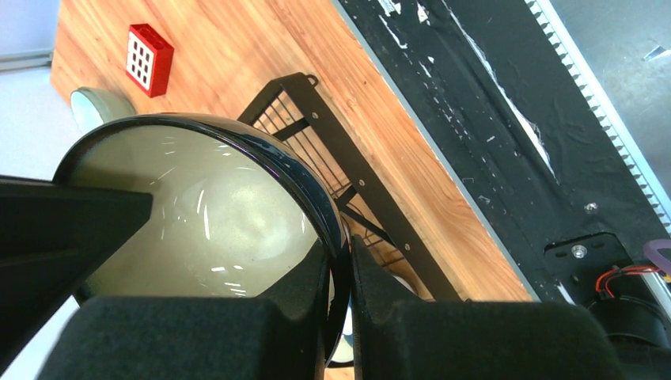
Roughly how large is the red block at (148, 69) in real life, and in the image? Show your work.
Physical size ≈ 10.4 cm
Edges: (146, 93), (152, 28)
Size in pixels = √((152 − 146)² + (93 − 28)²) = 65 px
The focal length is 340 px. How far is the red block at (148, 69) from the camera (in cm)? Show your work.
Distance = focal length × physical size / size in pixels = 340 × 10.4 / 65 = 54.4 cm
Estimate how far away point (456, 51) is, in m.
0.343
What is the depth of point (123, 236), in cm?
15.0
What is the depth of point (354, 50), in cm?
39.7
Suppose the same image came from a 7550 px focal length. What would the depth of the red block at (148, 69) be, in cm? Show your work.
Distance = focal length × physical size / size in pixels = 7550 × 10.4 / 65 = 1208.0 cm
